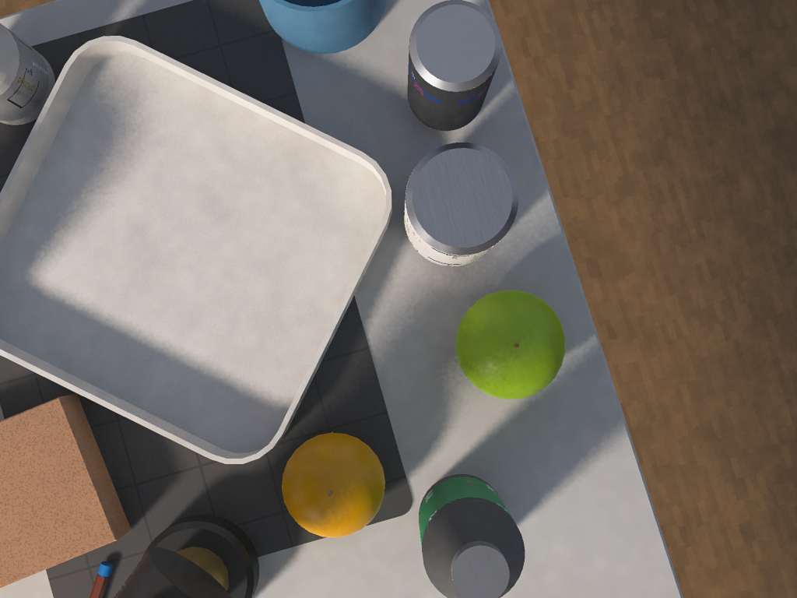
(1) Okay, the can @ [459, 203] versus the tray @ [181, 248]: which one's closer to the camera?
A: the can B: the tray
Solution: A
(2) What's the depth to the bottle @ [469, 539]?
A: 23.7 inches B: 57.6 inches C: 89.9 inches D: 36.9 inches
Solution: A
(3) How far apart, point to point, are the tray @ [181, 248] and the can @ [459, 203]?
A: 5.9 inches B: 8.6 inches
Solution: B
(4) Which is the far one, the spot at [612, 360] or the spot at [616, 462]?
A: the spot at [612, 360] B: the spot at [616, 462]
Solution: A
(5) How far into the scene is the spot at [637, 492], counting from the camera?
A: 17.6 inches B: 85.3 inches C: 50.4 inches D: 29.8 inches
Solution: D
